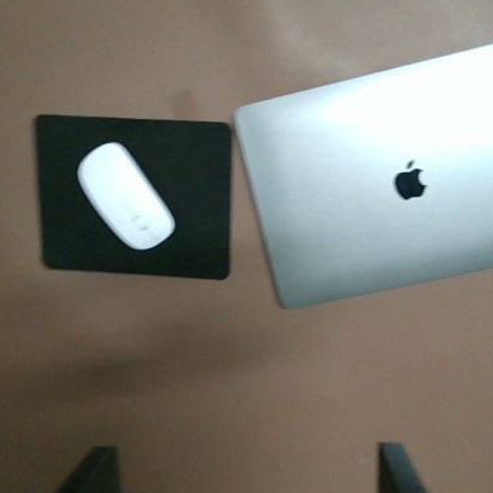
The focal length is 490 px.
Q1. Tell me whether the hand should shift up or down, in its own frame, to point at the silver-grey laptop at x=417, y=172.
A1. up

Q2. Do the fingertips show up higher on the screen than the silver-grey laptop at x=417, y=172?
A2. no

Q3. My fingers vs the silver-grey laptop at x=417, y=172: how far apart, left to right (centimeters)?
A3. 14.4 centimeters right

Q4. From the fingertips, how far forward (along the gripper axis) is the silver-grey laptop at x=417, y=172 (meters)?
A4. 0.332 meters

